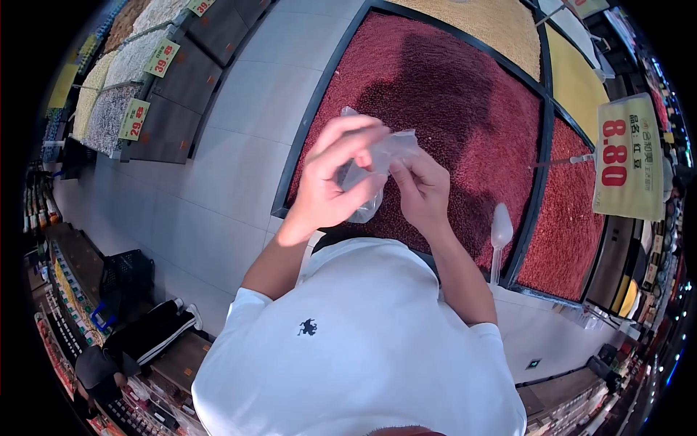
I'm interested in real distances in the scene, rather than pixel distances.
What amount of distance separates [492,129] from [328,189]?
21.56 inches

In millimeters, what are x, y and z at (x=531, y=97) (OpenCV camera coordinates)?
(701, -563, 588)

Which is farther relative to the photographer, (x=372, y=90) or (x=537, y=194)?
(x=537, y=194)

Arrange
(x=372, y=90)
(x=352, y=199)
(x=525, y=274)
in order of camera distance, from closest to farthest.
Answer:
1. (x=352, y=199)
2. (x=372, y=90)
3. (x=525, y=274)

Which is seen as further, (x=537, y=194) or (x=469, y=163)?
(x=537, y=194)

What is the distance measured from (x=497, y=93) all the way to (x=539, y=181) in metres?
0.359

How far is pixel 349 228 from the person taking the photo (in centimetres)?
58.9

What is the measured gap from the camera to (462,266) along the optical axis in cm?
33.1

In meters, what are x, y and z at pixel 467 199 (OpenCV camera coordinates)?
(0.281, -0.090, 0.545)

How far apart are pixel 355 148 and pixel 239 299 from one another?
0.295 meters

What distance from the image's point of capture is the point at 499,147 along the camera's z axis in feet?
1.780

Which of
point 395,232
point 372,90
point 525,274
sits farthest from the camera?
point 525,274

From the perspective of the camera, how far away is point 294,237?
0.281 metres

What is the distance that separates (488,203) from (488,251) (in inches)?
6.86

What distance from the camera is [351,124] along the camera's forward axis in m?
0.212

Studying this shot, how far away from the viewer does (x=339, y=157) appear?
212 mm

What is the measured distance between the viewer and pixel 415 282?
1.164 ft

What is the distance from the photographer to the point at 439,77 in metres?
0.407

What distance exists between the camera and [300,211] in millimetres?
254

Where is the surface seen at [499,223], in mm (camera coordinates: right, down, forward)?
(431, -31, 601)

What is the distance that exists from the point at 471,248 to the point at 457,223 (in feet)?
0.427

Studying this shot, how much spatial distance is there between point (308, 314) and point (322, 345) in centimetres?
4.9
